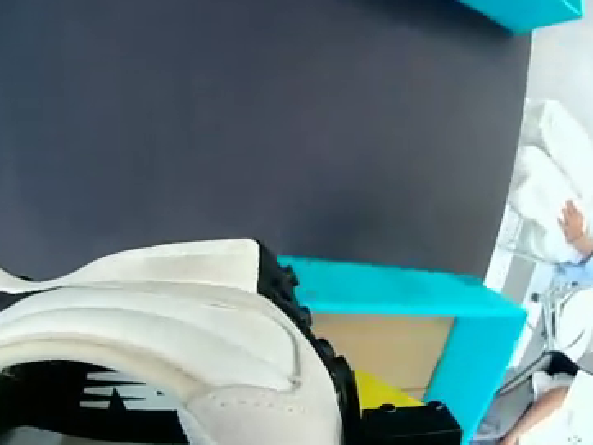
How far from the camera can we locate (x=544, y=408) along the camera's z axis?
0.881m

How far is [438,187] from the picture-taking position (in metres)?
0.439

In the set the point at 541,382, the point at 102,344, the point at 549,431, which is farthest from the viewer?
the point at 541,382

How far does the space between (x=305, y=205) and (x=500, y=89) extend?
1.125 ft

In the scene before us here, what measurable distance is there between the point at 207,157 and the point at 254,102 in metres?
0.082

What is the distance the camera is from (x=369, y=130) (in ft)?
1.329

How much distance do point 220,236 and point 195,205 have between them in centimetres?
4.7

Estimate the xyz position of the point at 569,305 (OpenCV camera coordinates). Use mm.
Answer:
(1713, 500, 1631)

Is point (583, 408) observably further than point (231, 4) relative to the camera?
Yes

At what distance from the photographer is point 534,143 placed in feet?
2.754

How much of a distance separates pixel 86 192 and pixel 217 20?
0.251 metres

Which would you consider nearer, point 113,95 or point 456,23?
point 113,95

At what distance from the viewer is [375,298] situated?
0.321 metres

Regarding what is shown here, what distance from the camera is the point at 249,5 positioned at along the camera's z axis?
34.6 cm

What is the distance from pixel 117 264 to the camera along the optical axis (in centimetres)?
11.5

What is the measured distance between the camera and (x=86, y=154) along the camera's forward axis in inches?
13.75

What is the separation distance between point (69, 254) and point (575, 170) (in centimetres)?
125.8

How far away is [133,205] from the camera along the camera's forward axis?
1.228 ft

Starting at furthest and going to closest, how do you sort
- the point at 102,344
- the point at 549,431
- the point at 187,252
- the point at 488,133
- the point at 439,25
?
the point at 549,431
the point at 488,133
the point at 439,25
the point at 187,252
the point at 102,344

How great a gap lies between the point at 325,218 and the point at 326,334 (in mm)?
162

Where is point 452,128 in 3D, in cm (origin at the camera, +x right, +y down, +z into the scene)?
(21.0, -13.2, 42.3)

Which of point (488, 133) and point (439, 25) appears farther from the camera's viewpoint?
point (488, 133)

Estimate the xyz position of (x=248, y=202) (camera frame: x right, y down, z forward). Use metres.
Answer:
(-0.056, -0.024, 0.399)
